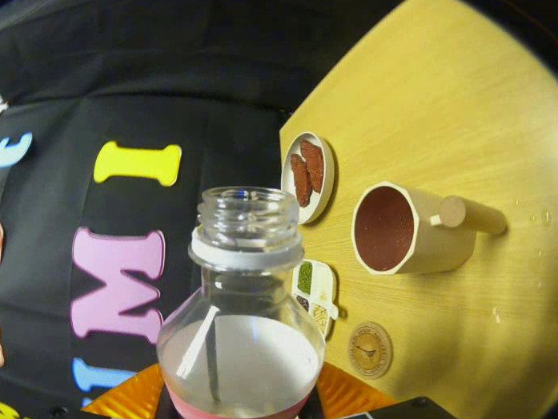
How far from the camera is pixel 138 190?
72.8 centimetres

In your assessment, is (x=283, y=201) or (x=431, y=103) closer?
(x=283, y=201)

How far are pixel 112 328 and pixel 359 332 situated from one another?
2.103ft

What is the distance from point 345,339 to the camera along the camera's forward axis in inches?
14.62

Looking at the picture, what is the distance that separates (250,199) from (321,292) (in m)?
0.405

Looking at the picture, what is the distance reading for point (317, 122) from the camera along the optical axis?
60.1cm

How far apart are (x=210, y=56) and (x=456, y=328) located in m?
1.049

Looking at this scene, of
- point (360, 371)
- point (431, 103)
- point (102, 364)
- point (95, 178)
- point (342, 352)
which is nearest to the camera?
point (431, 103)

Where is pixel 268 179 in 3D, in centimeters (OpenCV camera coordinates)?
(-3.2, -11.2, 85.8)

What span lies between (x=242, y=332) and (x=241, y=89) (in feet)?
3.367

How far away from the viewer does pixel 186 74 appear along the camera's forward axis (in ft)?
2.703

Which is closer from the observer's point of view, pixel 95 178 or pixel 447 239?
pixel 447 239

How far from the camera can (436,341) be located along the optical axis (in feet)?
0.702

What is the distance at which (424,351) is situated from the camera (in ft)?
0.734

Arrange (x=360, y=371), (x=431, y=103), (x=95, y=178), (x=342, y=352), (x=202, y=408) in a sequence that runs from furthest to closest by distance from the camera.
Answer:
(x=95, y=178) > (x=342, y=352) > (x=360, y=371) > (x=431, y=103) > (x=202, y=408)

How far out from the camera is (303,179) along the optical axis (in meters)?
0.589

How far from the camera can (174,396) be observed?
2.76 inches

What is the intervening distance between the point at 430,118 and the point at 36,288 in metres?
1.048

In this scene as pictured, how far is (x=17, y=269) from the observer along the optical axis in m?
0.512

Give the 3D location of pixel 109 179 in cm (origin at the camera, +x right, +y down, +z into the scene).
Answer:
(-53.3, -13.5, 71.5)

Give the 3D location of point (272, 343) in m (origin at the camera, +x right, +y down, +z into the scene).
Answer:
(-0.001, 0.050, 0.076)

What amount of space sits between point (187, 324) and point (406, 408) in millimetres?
93

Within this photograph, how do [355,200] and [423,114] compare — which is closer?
[423,114]
